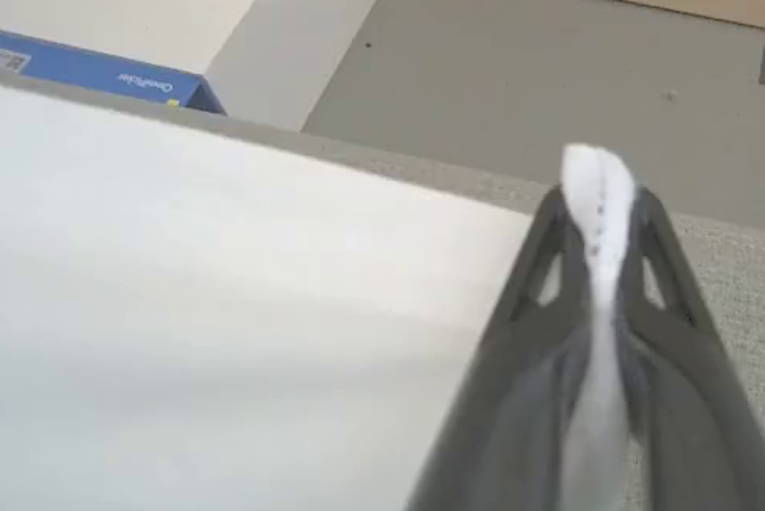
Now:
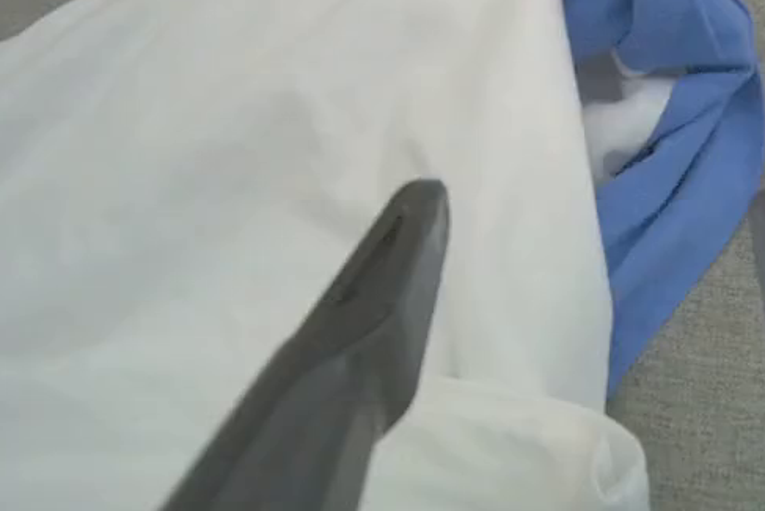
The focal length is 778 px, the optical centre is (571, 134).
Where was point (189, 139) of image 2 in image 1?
out of view
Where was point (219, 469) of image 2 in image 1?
on the gripper
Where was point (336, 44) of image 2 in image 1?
out of view
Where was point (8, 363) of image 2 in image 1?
out of view
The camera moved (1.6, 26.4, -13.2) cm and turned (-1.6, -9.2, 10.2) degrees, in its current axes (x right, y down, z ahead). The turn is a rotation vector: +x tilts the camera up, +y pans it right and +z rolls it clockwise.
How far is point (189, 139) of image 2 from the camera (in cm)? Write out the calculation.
In image 1: out of view, so can't triangulate
Depth ≈ 19.6 cm
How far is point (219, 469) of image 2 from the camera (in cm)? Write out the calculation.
In image 1: it moves with the camera, so can't triangulate
Depth ≈ 6.4 cm
